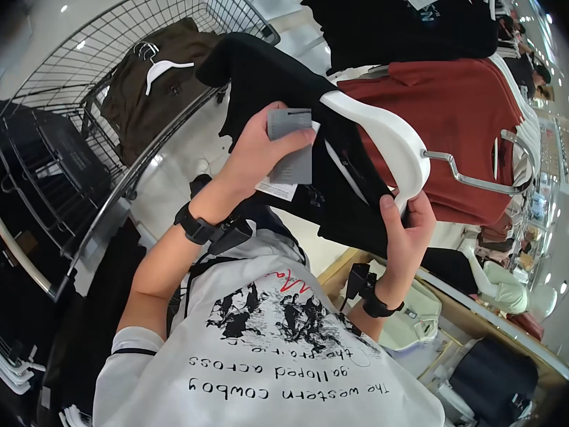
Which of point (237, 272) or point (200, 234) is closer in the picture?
point (200, 234)

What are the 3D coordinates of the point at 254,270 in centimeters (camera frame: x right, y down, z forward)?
(-4.9, 9.4, 35.1)

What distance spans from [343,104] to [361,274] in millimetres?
246

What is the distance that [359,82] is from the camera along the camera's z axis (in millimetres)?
643

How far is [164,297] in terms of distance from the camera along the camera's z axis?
26.8cm

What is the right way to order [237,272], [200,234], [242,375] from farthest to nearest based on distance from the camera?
[237,272] > [200,234] > [242,375]

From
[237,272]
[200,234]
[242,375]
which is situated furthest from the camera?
[237,272]

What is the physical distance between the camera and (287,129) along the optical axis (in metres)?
0.237

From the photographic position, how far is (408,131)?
14.8cm

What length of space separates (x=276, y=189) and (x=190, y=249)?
14.8 cm

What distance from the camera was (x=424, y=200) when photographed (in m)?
0.220

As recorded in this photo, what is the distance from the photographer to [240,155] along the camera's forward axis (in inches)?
9.00

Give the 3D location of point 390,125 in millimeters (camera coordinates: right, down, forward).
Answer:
(84, -69, 148)

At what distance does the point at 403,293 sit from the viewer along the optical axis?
25.5cm

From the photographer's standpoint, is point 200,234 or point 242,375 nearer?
point 242,375

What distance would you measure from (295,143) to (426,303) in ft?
4.725

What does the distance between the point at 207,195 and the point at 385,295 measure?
0.275 m

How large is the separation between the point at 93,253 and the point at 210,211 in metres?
1.296

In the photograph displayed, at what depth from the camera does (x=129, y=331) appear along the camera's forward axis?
18.5cm

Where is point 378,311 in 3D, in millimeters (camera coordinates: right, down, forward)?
(145, 151, 289)

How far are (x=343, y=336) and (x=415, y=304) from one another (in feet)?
4.169

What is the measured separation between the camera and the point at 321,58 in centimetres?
139.3
